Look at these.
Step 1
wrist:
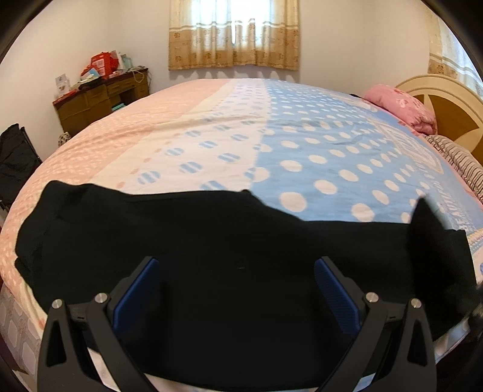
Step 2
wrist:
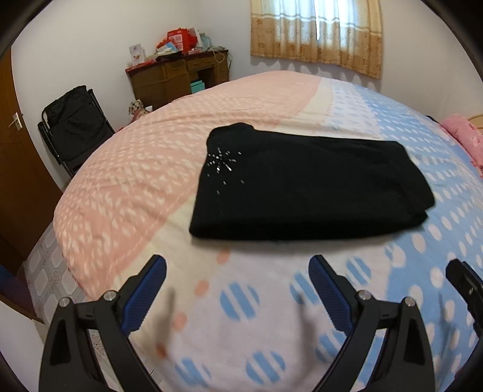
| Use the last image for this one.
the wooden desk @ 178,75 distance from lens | 1349 mm. |
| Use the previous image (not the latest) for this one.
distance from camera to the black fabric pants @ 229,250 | 135 mm. |
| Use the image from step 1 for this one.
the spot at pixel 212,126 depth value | 343 mm. |
